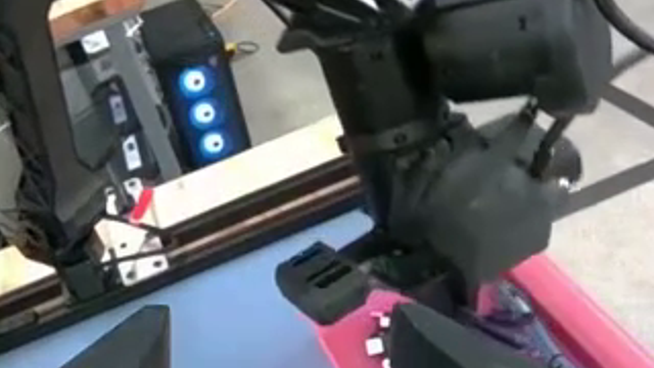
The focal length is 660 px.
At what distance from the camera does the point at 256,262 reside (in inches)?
27.58

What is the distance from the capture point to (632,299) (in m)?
1.65

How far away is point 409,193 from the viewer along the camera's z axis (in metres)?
0.36

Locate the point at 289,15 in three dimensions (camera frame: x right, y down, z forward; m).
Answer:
(-0.020, -0.084, 0.337)

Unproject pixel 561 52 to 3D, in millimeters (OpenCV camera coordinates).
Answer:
(98, -56, 304)

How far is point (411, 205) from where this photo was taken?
0.36m

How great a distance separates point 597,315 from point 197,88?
69.94 inches

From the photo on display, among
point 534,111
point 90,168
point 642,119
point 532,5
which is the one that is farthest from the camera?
point 642,119

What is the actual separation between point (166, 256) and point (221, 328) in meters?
0.12

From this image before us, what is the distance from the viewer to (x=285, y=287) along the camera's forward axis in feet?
1.21

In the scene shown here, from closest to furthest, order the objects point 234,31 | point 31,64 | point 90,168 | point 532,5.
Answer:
point 532,5, point 31,64, point 90,168, point 234,31

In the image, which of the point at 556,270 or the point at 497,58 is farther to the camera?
the point at 556,270

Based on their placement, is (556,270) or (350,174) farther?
(350,174)

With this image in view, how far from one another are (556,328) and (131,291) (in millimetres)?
408

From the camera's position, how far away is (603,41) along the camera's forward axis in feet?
1.09

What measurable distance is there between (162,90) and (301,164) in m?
1.40

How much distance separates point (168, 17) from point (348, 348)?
1.98 m

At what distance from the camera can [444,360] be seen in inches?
3.44

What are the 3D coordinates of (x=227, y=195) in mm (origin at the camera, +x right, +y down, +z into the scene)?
(-119, 14, 781)

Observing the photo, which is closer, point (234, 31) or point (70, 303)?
point (70, 303)

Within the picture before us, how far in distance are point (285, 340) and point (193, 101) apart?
1.63 metres

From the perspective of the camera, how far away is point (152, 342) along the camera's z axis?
0.278 ft

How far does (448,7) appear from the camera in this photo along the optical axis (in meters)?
0.32
